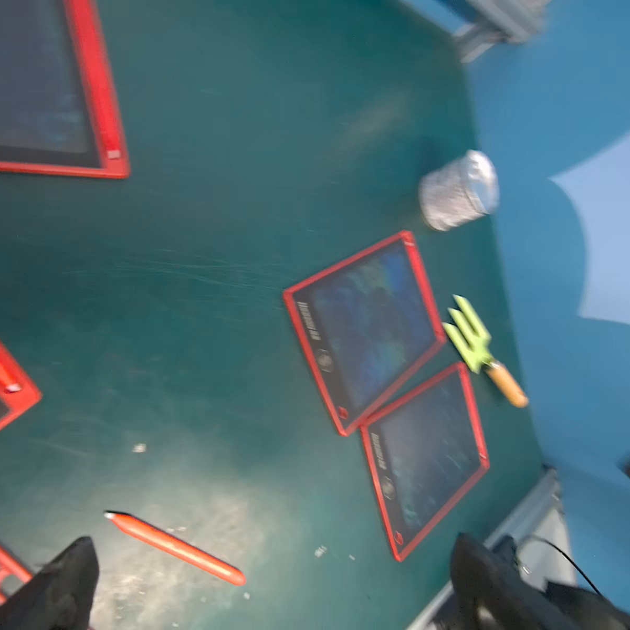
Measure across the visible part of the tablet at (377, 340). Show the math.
Real size ≈ 14.5 cm
Endpoints: (344, 260), (397, 388)
Apparent size = √((397 - 344)² + (388 - 260)²) = 139 px
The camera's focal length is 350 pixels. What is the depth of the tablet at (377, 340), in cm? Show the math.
Depth = focal length · real size / apparent size = 350 · 14.5 / 139 = 36.5 cm
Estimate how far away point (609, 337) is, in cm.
52.9
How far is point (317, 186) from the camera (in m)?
0.355
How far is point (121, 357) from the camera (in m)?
0.234
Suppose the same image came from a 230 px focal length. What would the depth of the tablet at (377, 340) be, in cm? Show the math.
Depth = focal length · real size / apparent size = 230 · 14.5 / 139 = 24.0 cm
